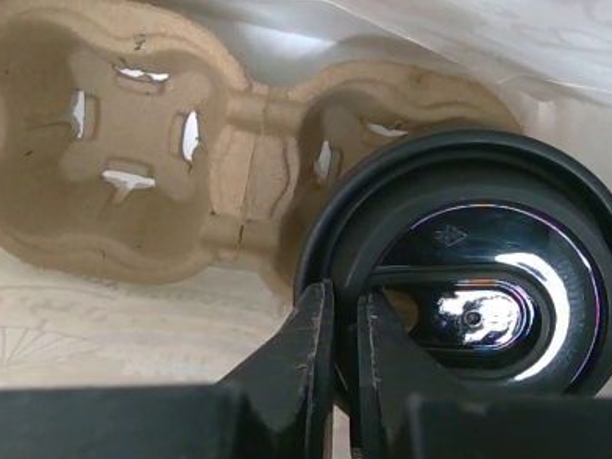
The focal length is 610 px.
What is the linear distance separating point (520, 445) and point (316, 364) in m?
0.064

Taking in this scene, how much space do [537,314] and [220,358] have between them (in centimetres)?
12.6

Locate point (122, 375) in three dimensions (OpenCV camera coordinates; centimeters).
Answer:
(-6.1, 4.9, 21.2)

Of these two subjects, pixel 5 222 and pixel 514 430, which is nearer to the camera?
pixel 514 430

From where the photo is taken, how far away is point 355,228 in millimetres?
150

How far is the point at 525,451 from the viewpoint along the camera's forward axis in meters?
0.032

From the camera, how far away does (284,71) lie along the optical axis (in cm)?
26.1

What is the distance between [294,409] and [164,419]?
0.129 ft

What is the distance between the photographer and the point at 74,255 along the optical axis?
26.5cm

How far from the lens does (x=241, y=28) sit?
10.03 inches

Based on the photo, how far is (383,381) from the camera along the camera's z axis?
0.277 feet

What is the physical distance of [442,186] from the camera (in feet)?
0.468

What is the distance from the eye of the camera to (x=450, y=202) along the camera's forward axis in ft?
0.469

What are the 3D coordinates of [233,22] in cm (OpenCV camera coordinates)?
(-3.0, -8.5, 25.4)

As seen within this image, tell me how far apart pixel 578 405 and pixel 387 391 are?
1.93 inches

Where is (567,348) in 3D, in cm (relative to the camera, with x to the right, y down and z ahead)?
(6.7, 3.1, 15.1)

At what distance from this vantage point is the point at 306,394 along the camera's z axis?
0.081m

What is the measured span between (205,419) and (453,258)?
0.387ft

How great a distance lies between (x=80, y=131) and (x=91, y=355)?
9.7 centimetres

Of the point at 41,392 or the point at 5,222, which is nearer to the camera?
the point at 41,392
